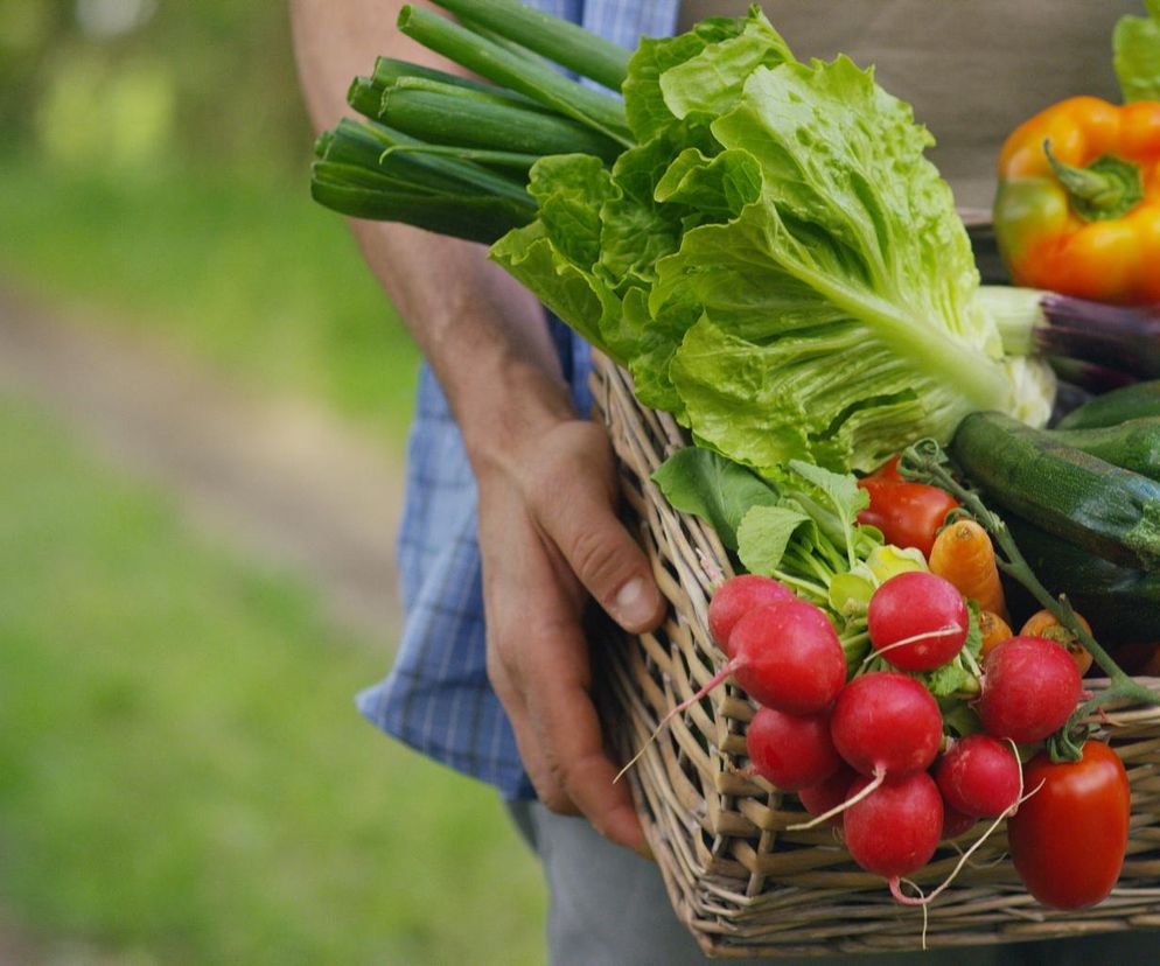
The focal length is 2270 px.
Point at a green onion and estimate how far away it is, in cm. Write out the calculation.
Pixel: (487, 123)
Opposite edges: (382, 104), (620, 148)
Span in pixels = √((620 - 382)² + (148 - 104)²) = 242 px
Physical span ≈ 9.7 cm
Distance = focal length · physical span / span in pixels = 2270 · 9.7 / 242 = 91.0 cm
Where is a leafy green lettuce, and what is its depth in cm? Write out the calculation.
Pixel: (773, 259)
Opposite edges: (558, 156), (1043, 418)
Span in pixels = √((1043 - 558)² + (418 - 156)²) = 551 px
Physical span ≈ 20.9 cm
Distance = focal length · physical span / span in pixels = 2270 · 20.9 / 551 = 86.1 cm
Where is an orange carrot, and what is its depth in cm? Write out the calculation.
Pixel: (969, 564)
Opposite edges: (945, 526), (1004, 618)
Span in pixels = √((1004 - 945)² + (618 - 526)²) = 109 px
Physical span ≈ 3.8 cm
Distance = focal length · physical span / span in pixels = 2270 · 3.8 / 109 = 79.1 cm
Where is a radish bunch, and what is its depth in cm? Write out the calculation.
Pixel: (885, 714)
Opposite edges: (717, 641), (1018, 767)
Span in pixels = √((1018 - 717)² + (767 - 641)²) = 326 px
Physical span ≈ 10.5 cm
Distance = focal length · physical span / span in pixels = 2270 · 10.5 / 326 = 73.1 cm
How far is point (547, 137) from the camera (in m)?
0.912
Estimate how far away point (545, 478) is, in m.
0.913
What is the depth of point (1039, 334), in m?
0.964
